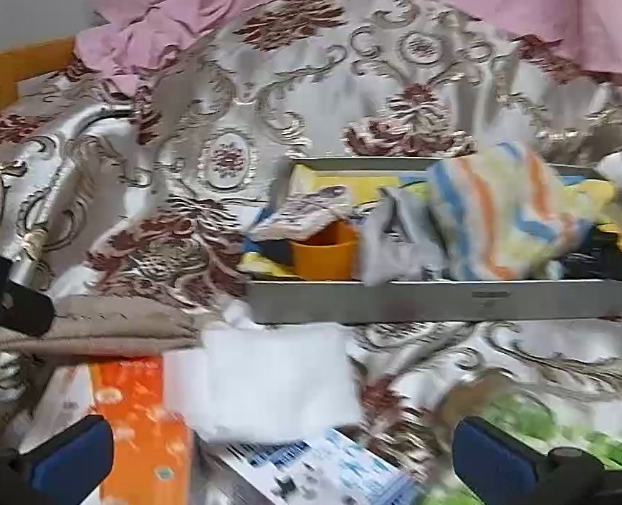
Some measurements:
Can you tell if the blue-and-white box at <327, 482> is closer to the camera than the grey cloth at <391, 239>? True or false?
true
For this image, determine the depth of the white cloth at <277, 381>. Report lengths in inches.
10.3 in
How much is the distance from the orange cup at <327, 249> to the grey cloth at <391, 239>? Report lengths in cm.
4.5 cm
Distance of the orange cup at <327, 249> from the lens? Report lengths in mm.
374 mm
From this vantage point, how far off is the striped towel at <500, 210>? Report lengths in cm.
38.2 cm
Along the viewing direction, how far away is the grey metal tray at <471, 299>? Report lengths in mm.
360 mm
